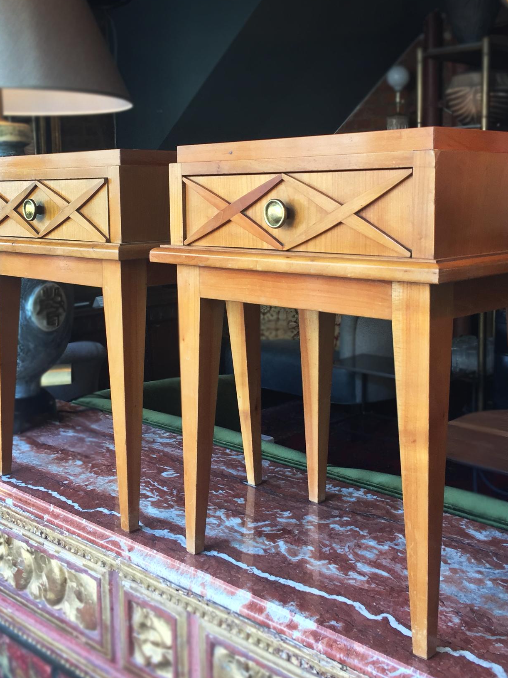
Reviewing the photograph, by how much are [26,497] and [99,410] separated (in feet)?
1.70

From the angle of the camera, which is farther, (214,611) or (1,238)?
(1,238)

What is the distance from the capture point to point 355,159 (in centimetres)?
83

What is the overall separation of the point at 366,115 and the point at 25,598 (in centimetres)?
395

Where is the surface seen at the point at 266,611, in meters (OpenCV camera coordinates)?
(0.02, 0.34, 0.95)

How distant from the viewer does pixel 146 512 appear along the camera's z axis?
49.3 inches

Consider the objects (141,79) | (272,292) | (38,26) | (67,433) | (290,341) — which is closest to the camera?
(272,292)

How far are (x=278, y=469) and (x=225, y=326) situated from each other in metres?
1.15

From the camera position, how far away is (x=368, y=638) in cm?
86

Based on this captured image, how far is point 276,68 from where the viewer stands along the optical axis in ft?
13.2

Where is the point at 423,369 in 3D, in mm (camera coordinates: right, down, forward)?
(175, 31, 785)

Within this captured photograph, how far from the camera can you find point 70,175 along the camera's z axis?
1.19m

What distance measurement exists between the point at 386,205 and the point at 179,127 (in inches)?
130

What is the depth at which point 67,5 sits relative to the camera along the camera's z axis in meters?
1.39

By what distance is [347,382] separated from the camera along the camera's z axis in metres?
3.08

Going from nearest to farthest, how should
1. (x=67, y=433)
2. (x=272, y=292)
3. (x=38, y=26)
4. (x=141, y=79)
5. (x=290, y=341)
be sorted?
1. (x=272, y=292)
2. (x=38, y=26)
3. (x=67, y=433)
4. (x=290, y=341)
5. (x=141, y=79)

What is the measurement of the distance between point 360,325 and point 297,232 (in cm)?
223

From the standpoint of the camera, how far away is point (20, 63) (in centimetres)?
131

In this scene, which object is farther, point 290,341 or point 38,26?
point 290,341

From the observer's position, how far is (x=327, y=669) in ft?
2.88

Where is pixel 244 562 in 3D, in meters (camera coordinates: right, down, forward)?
(-0.01, 0.31, 1.06)

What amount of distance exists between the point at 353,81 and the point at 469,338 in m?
1.68

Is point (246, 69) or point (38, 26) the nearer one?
point (38, 26)
